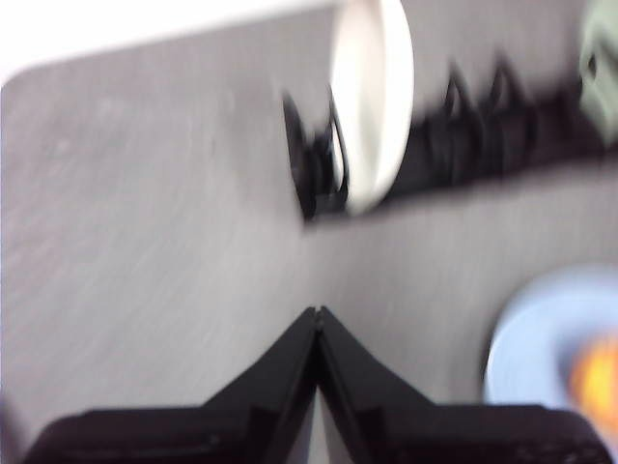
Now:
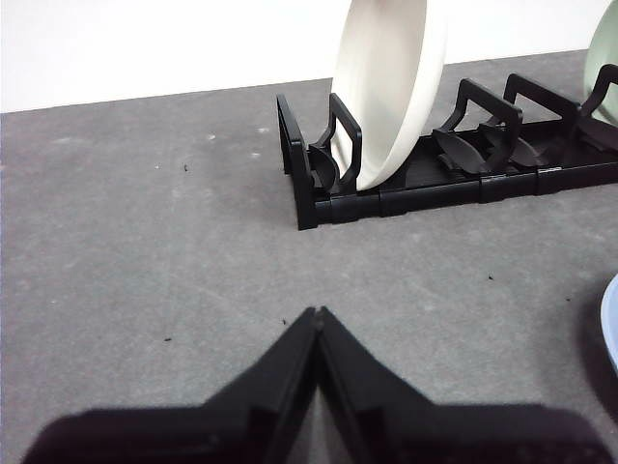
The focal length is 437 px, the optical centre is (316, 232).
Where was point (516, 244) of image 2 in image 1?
[468, 249]
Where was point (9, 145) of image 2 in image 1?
[62, 111]
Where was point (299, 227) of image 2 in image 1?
[304, 223]
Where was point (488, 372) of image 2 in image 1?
[416, 364]
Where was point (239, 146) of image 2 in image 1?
[257, 119]
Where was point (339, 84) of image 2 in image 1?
[340, 79]
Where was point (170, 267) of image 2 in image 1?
[208, 261]
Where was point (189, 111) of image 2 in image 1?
[211, 64]
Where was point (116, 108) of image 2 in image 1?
[145, 58]
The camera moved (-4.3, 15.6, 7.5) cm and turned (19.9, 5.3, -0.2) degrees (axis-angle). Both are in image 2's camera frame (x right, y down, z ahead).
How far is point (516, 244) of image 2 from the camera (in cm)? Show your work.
Match in image 1: (468, 249)
Lens distortion: small
Corrected for the turn = (468, 249) rotated by (-19.9, -5.3, 0.2) degrees = (433, 407)
Disparity in y = 407 - 244 = 163 px
Pixels from centre = 407 - 232 = 175 px
Depth = (focal length · move down - pixels from centre · move ahead) / disparity = (437 · 15.6 - 175 · 7.5) / 163 = (6817.2 - 1312.5) / 163 = 5504.7 / 163 = 33.8 cm
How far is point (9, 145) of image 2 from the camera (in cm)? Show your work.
Match in image 1: (62, 111)
Lens distortion: small
Corrected for the turn = (62, 111) rotated by (-19.9, -5.3, 0.2) degrees = (15, 262)
Disparity in y = 262 - 145 = 117 px
Pixels from centre = 262 - 232 = 30 px
Depth = (focal length · move down - pixels from centre · move ahead) / disparity = (437 · 15.6 - 30 · 7.5) / 117 = (6817.2 - 225) / 117 = 6592.2 / 117 = 56.3 cm
